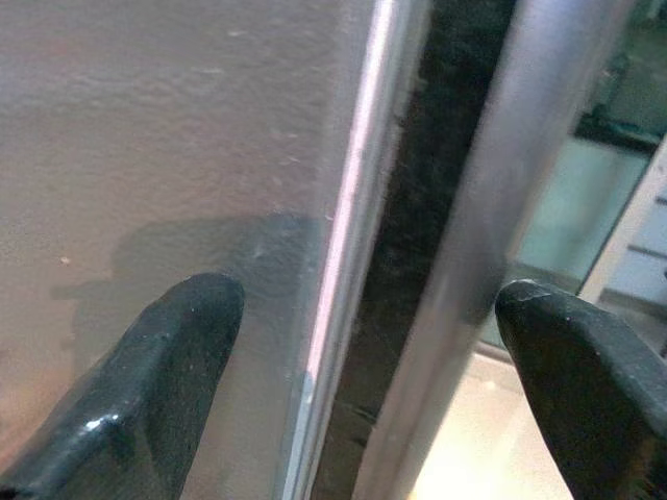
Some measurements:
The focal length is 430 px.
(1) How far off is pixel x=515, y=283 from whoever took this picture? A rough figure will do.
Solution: 100 mm, roughly.
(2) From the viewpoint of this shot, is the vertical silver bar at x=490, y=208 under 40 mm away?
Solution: Nope
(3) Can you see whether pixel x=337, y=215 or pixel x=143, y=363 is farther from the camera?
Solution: I'd go with pixel x=337, y=215.
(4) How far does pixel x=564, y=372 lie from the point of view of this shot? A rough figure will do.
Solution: Estimated at 76 mm.
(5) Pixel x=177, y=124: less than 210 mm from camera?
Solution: Yep
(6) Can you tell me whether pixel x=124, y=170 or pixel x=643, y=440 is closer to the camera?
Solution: pixel x=643, y=440
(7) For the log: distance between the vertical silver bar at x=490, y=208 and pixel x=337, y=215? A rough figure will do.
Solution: I get 32 mm.
